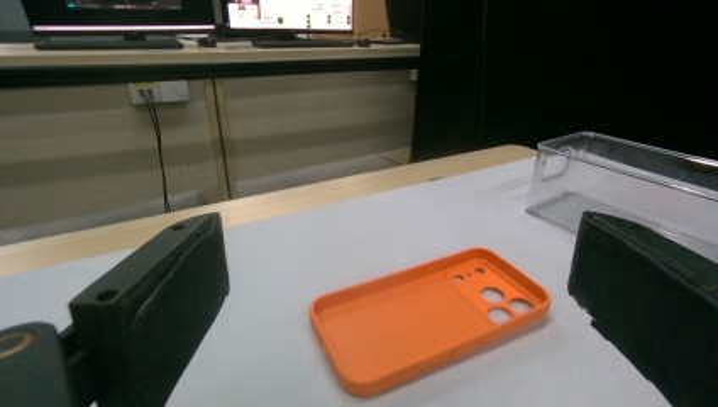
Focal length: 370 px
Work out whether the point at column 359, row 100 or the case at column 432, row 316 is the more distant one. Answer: point at column 359, row 100
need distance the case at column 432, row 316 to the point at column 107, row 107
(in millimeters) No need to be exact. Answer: 1298
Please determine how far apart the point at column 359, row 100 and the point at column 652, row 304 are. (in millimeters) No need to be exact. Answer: 1694
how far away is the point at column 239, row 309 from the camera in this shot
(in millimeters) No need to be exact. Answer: 250
